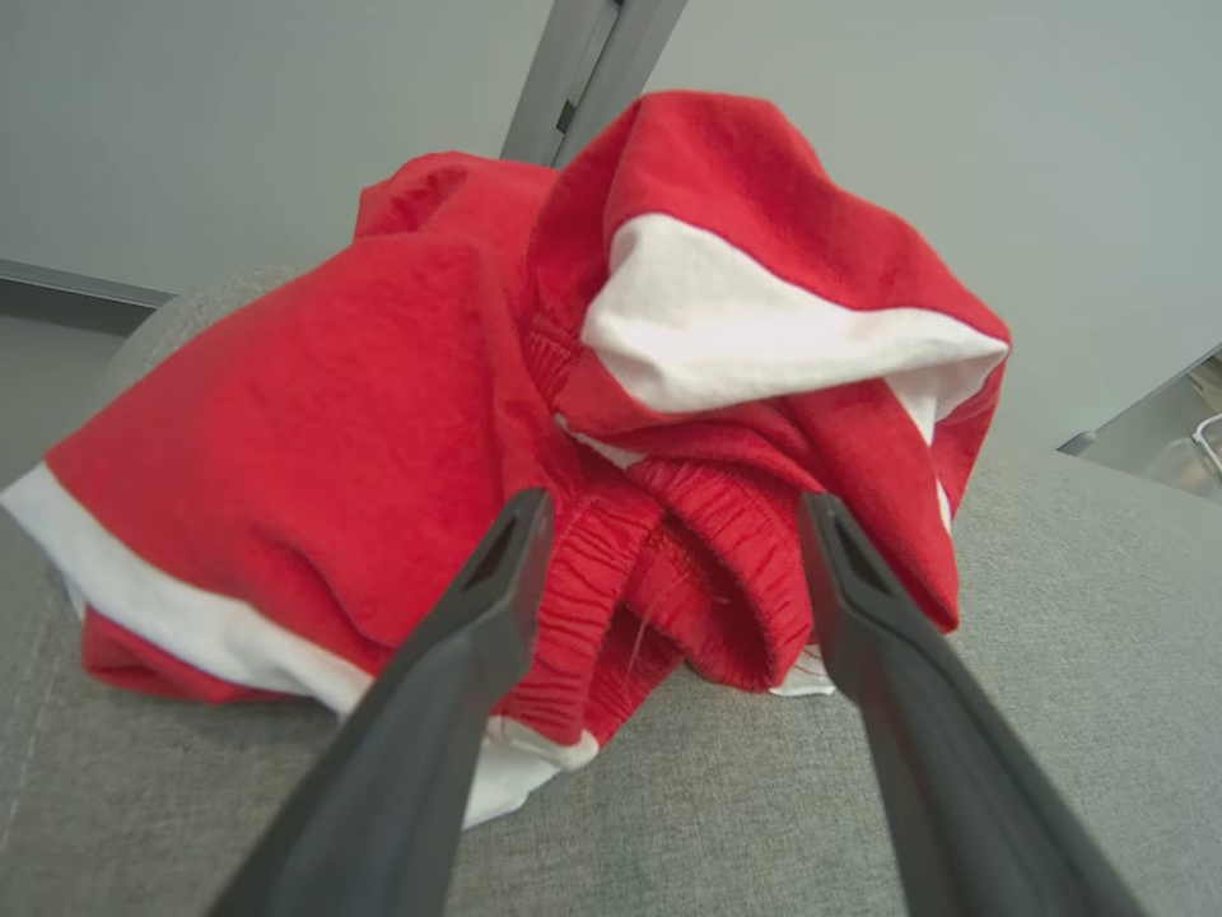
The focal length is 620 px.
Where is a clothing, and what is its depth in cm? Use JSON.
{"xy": [648, 329], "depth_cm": 10.9}
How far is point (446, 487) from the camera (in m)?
0.130
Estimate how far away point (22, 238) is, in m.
0.452
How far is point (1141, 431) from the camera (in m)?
2.509
